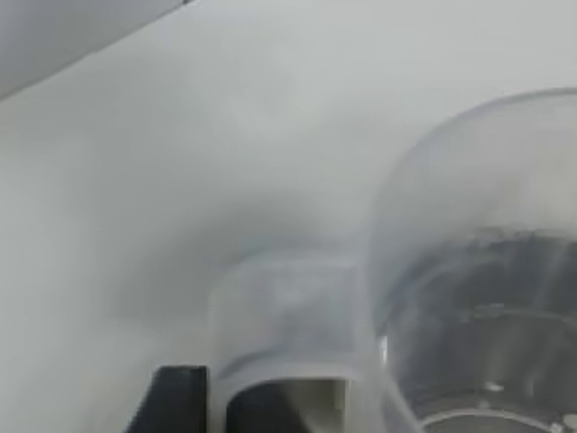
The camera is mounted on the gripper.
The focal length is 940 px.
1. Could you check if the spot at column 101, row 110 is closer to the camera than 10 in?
No
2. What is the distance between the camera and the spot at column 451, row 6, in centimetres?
58.5
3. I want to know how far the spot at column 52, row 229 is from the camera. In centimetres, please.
45.7
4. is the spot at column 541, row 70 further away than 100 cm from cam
No
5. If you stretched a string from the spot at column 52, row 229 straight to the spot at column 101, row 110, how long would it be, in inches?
3.2
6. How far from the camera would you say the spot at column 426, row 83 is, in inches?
21.4
